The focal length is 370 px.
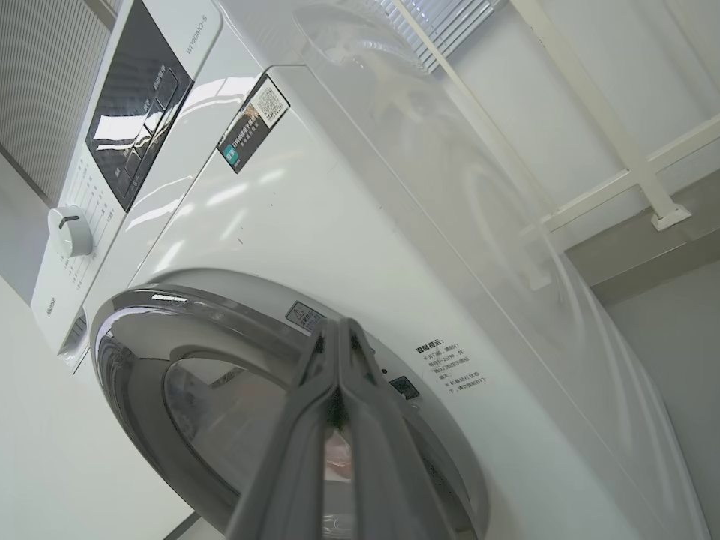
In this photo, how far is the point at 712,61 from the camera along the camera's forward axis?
764mm

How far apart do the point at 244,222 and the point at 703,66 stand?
101.2cm

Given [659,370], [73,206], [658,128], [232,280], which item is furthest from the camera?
[658,128]

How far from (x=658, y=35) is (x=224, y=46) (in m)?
0.96

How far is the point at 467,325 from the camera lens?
22.5cm

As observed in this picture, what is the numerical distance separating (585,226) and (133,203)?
1042 mm

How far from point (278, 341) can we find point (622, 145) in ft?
3.12

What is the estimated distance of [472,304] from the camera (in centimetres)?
23.4

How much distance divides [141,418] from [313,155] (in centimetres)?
39.5

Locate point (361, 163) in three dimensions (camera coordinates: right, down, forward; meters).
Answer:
(0.000, -0.063, 0.219)

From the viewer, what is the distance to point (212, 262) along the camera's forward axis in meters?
0.29

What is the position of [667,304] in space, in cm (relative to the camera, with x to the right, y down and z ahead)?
(63.4, 7.1, 80.4)

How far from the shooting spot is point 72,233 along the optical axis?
337 mm

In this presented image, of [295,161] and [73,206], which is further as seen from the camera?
[73,206]

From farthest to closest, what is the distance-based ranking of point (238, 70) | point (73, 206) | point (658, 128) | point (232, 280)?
point (658, 128), point (73, 206), point (232, 280), point (238, 70)

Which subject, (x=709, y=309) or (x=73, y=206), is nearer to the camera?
(x=73, y=206)

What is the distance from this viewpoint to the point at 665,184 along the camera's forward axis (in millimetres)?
917

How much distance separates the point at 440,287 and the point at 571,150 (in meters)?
0.88

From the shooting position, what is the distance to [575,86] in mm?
840

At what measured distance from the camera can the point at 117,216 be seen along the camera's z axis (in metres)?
0.32

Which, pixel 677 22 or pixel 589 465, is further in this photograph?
pixel 677 22

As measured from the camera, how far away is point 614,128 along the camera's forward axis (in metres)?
0.86

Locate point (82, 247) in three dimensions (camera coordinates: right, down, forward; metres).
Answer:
(-0.284, -0.023, 0.349)
